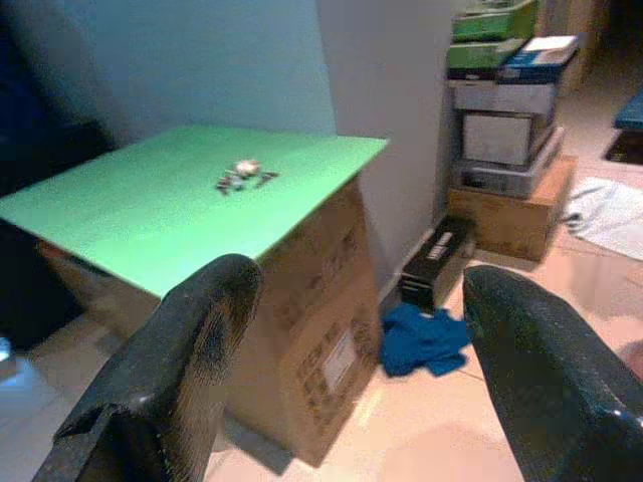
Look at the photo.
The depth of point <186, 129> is 965 mm.
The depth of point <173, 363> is 63 mm.
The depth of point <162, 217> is 596 mm.
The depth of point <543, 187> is 1103 mm.
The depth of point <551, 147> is 1165 mm.
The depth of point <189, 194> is 646 mm.
